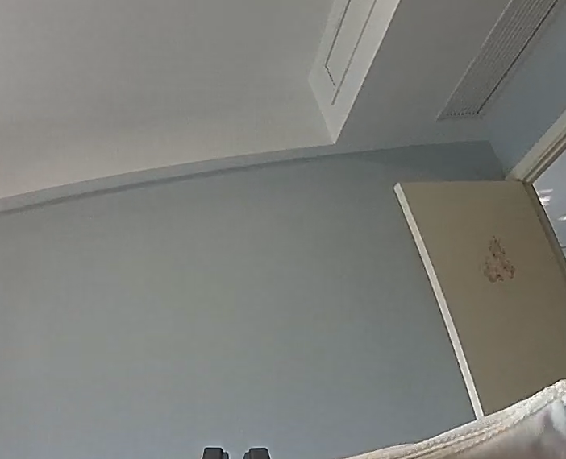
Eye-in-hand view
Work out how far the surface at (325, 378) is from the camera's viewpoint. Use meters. 2.20
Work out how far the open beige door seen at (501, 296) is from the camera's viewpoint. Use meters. 2.34
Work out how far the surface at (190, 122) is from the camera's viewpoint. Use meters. 2.68
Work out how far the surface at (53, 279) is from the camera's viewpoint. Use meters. 2.21
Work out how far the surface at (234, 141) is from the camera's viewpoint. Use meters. 2.67
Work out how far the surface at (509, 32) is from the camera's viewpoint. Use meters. 2.34
